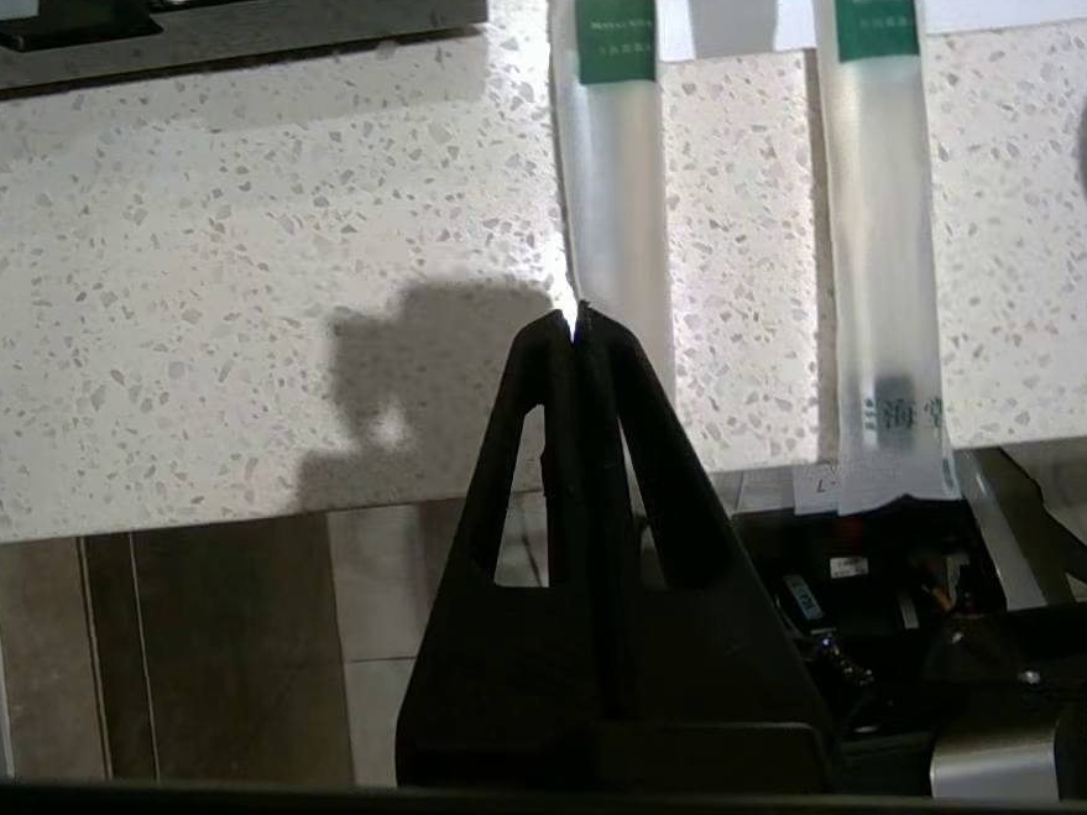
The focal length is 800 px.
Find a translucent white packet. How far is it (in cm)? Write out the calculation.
Position in the image: (866, 12)
Endpoints: (832, 219), (929, 214)
Apparent size = √((929 - 832)² + (219 - 214)²) = 97 px
Actual size ≈ 2.8 cm
Depth = focal length · actual size / apparent size = 800 · 2.8 / 97 = 23.1 cm
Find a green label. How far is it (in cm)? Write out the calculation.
Position in the image: (612, 12)
Endpoints: (578, 36), (654, 34)
Apparent size = √((654 - 578)² + (36 - 34)²) = 76 px
Actual size ≈ 2.3 cm
Depth = focal length · actual size / apparent size = 800 · 2.3 / 76 = 24.2 cm
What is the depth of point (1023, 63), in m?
0.24
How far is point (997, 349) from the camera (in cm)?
24.9
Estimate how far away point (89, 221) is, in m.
0.25
